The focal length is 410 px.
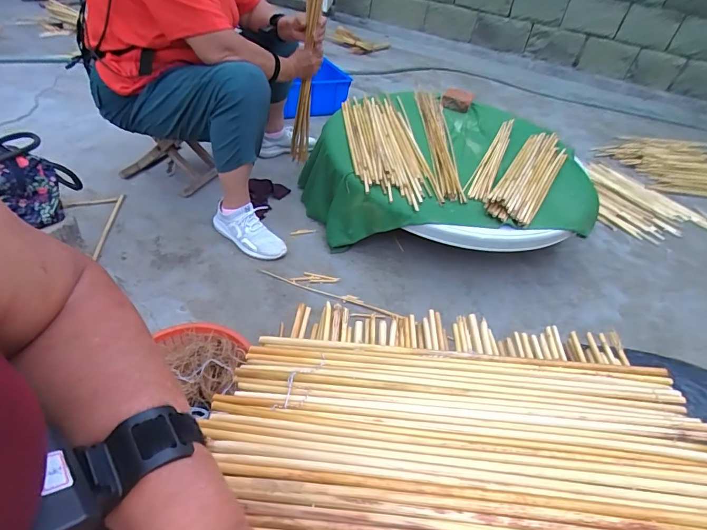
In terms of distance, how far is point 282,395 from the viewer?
1.236ft

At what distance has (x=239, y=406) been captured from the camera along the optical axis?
36.3cm

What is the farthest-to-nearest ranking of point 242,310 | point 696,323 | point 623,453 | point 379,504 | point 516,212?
point 696,323, point 516,212, point 242,310, point 623,453, point 379,504

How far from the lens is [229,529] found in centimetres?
22.0

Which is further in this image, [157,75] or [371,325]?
[157,75]

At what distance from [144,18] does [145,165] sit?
0.525 m

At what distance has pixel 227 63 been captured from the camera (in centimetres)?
98.5

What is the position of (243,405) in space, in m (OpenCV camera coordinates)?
(-0.097, 0.125, 0.363)

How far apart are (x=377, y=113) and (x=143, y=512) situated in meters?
1.490

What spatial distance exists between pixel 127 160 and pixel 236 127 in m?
0.626

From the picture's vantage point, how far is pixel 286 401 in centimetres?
37.0

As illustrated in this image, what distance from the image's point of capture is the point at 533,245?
1.174m

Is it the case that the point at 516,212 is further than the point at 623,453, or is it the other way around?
the point at 516,212

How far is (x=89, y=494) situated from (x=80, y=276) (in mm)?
145

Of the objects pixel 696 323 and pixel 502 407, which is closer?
pixel 502 407

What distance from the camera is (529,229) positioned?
3.831 feet

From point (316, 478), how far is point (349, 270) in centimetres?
91.7

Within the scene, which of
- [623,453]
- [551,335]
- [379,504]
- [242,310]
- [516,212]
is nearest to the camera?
[379,504]

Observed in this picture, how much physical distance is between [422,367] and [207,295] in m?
0.782

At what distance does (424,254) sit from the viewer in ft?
4.348

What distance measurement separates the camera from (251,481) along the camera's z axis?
315 millimetres

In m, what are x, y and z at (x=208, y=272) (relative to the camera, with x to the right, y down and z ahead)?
(-0.391, 0.021, 1.108)

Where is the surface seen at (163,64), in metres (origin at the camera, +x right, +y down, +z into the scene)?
(-0.500, -0.528, 1.079)
